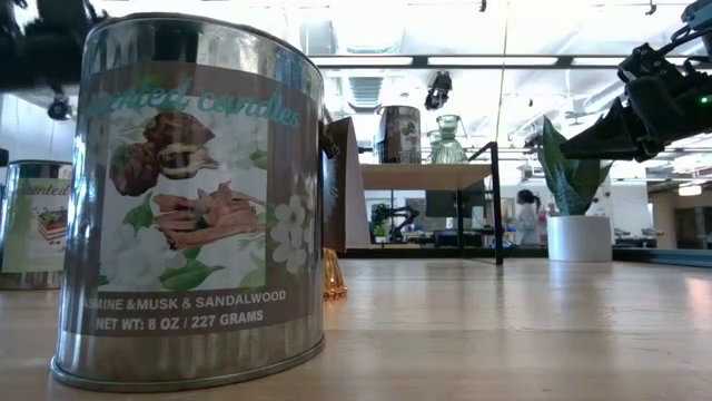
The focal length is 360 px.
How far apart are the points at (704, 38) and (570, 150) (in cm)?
16.3
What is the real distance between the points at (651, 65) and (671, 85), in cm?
3.0
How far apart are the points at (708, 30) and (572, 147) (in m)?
0.163
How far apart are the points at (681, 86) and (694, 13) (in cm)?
7.4
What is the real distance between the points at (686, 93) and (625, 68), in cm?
6.4
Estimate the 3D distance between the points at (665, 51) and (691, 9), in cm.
5.5
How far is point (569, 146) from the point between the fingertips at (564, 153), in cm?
3.2
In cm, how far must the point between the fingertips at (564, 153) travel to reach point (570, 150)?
3.3
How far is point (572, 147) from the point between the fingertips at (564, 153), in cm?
3.4
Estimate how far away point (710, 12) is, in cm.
36.4
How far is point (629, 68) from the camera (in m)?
0.410
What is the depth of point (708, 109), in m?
0.369
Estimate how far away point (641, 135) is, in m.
0.373
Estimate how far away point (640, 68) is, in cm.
40.1
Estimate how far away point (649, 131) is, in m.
0.343
